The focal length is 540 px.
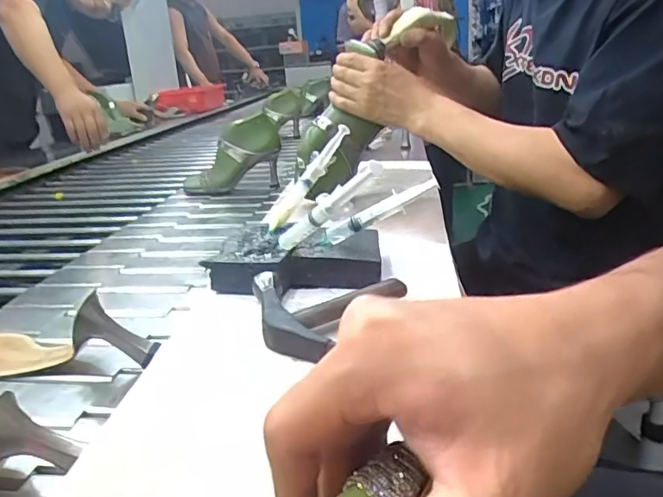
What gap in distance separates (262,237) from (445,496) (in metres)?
0.456

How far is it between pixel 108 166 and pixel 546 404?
161.9 cm

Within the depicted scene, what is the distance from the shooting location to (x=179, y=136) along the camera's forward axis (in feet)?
7.079

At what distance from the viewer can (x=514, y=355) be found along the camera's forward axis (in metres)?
0.176

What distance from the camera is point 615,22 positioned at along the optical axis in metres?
0.616

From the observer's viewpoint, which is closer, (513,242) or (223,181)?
(513,242)

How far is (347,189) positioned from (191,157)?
1.593 m

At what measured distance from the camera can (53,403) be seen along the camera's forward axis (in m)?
0.467

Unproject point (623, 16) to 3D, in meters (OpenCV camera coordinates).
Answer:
(0.329, -0.261, 0.605)

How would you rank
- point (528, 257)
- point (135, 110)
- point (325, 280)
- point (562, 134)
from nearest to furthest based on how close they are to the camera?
point (325, 280)
point (562, 134)
point (528, 257)
point (135, 110)

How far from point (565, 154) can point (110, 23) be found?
1850 mm

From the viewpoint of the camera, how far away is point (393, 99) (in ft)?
2.397

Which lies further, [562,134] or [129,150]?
[129,150]

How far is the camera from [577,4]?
26.74 inches

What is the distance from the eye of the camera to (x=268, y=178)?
1177 mm

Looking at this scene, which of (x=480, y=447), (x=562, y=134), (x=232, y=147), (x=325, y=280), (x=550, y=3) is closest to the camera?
(x=480, y=447)

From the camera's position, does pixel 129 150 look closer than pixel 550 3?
No

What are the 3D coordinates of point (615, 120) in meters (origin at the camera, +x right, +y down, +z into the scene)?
(0.313, -0.141, 0.592)

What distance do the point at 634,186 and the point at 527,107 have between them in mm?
308

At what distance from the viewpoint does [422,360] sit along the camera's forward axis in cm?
17.3

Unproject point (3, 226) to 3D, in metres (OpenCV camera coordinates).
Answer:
(-0.666, -0.045, 1.093)

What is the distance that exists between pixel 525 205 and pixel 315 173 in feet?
1.219

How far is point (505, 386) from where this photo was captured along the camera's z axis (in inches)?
6.63
